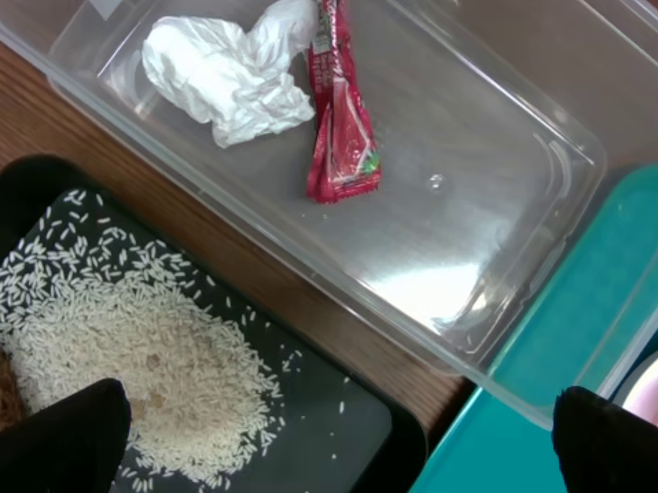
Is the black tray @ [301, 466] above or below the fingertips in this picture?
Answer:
below
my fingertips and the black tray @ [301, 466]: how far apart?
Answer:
about 204 millimeters
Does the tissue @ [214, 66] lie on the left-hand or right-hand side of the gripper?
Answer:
left
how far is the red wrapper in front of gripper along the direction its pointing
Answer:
about 179 millimeters
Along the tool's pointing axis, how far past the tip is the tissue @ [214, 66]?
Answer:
about 166 millimeters
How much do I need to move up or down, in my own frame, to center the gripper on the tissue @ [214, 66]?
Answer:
56 millimeters up
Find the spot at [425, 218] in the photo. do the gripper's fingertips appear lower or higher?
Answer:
lower
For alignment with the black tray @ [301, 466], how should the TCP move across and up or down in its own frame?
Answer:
25 millimeters left; 168 millimeters down
